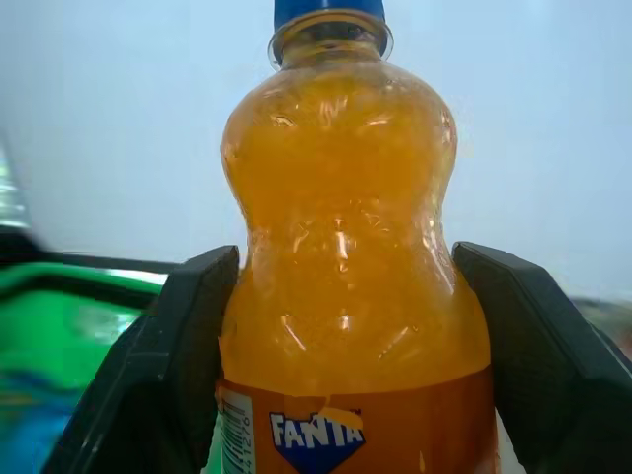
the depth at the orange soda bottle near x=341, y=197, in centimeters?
About 8.5 cm.
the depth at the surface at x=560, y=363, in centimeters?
About 6.0 cm.
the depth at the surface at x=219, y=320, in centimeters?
About 8.2 cm.
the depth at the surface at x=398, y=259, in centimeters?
About 8.0 cm.
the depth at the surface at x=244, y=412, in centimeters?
About 7.3 cm.
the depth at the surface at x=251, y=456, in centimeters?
About 7.3 cm.
